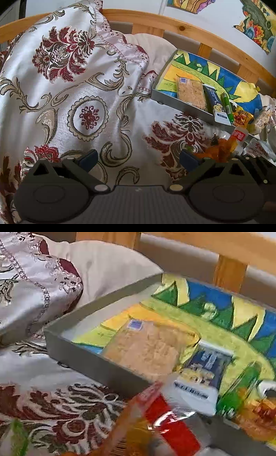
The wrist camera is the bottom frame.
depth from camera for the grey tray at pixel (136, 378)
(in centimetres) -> The grey tray at pixel (136, 378) sits about 25.1 cm away.
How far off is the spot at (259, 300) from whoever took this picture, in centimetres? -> Roughly 44.1 cm from the viewpoint.
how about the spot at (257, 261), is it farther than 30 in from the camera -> no
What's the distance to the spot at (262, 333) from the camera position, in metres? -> I'd say 0.392 m.
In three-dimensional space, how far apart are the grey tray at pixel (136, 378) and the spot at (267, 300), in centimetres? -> Estimated: 29.7 cm.
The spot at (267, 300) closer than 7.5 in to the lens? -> no
